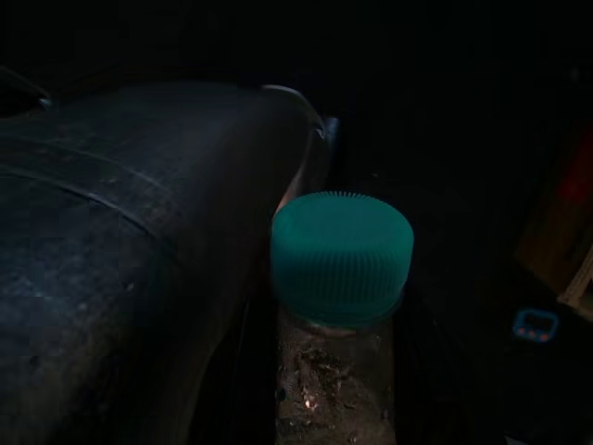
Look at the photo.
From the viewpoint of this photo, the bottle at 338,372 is 77 mm away.
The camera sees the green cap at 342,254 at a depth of 68 mm.
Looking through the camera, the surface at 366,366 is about 77 mm away.
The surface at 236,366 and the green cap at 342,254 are 28 mm apart.
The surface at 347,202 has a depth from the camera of 81 mm.
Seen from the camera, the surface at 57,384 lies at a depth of 78 mm.
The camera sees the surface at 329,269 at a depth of 69 mm.
